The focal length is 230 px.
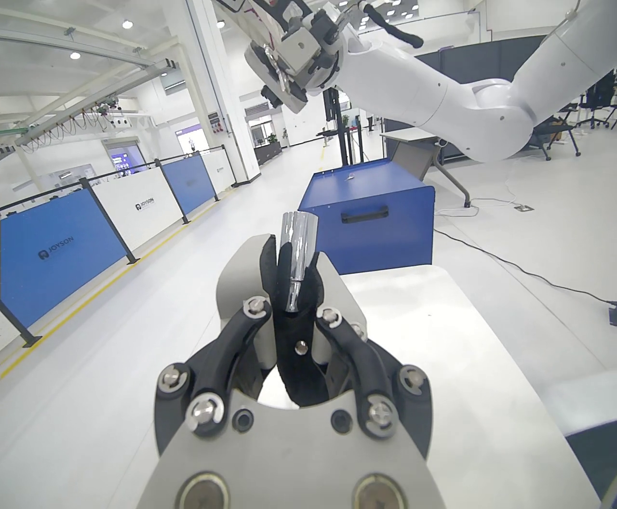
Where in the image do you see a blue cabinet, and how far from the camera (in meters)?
[370, 212], 0.693 meters

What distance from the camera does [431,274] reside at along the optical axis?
0.639m

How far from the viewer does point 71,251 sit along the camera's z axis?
2.428 m

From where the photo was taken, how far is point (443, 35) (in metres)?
5.055

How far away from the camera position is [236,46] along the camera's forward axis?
237.35 inches

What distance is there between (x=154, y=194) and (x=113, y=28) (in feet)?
11.835

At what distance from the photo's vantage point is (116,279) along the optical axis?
2.773 meters

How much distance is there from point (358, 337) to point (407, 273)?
668 mm

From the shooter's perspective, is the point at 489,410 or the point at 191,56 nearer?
the point at 489,410

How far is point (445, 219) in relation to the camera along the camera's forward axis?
2196 millimetres

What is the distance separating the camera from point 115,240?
9.702 feet

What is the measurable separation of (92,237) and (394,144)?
4.074m

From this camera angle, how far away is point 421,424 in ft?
0.199

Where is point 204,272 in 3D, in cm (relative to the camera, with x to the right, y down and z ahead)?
(-93.9, 14.3, 237.2)

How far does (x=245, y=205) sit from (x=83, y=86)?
180.17 inches

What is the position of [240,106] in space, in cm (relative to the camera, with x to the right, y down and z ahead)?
(-139.5, -388.0, 574.5)

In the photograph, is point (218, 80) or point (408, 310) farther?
point (218, 80)

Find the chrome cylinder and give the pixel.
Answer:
(299, 250)

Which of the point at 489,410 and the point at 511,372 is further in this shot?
the point at 511,372
